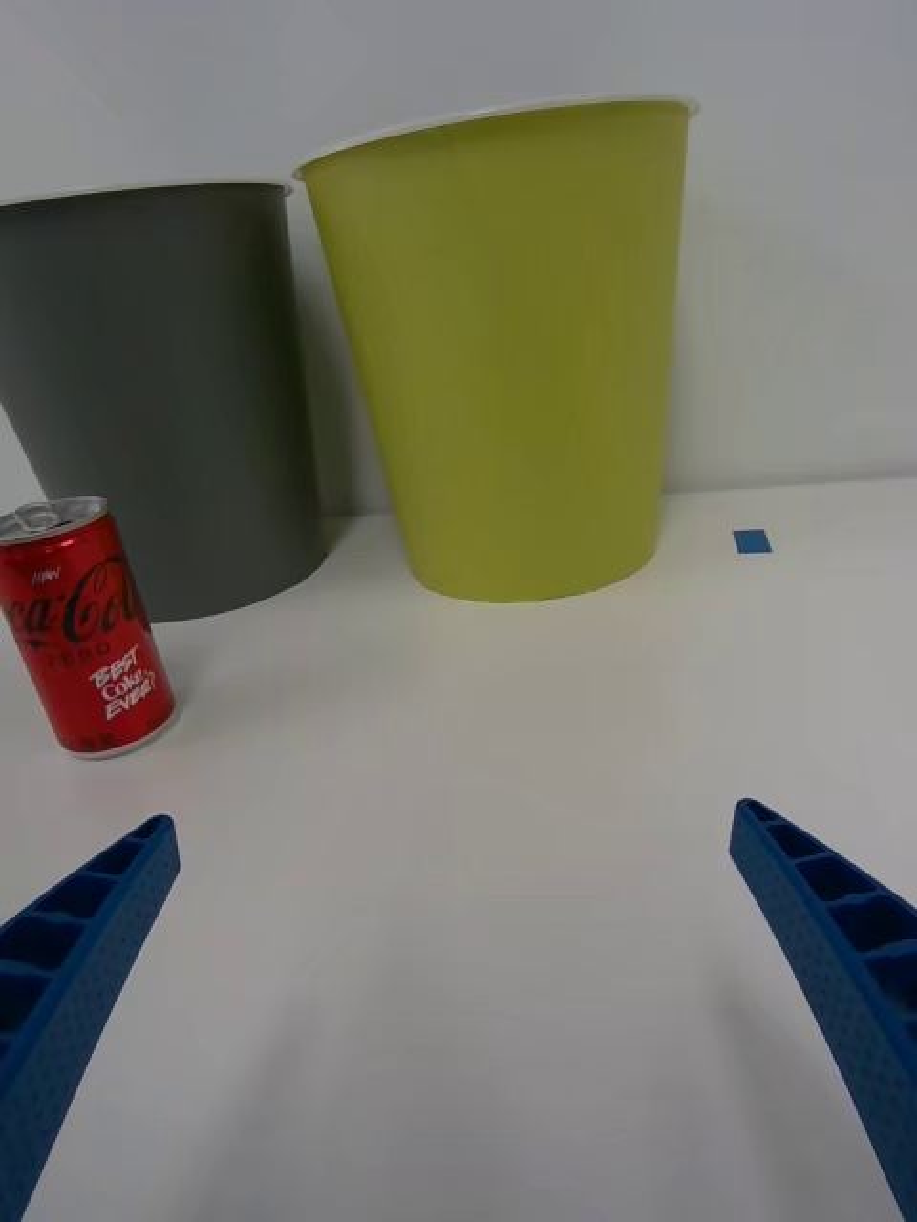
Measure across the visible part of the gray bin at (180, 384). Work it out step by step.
Real size ≈ 22.9 cm
Edge pixels: (130, 189), (181, 619)
Size in pixels = √((181 - 130)² + (619 - 189)²) = 433 px
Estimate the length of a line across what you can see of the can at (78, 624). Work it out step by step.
Real size ≈ 11.0 cm
Edge pixels: (37, 504), (120, 748)
Size in pixels = √((120 - 37)² + (748 - 504)²) = 258 px
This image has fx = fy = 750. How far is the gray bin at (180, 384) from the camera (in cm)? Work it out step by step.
Distance from the camera = focal length · real size / size in pixels = 750 · 22.9 / 433 = 39.7 cm
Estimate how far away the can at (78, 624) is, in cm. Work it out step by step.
Distance from the camera = focal length · real size / size in pixels = 750 · 11.0 / 258 = 32.0 cm
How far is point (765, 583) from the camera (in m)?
0.402
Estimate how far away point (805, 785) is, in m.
0.259
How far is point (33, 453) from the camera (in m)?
0.425
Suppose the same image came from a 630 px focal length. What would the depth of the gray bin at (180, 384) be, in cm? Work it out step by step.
Distance from the camera = focal length · real size / size in pixels = 630 · 22.9 / 433 = 33.3 cm
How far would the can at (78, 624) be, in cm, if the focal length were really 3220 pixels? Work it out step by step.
Distance from the camera = focal length · real size / size in pixels = 3220 · 11.0 / 258 = 137.3 cm
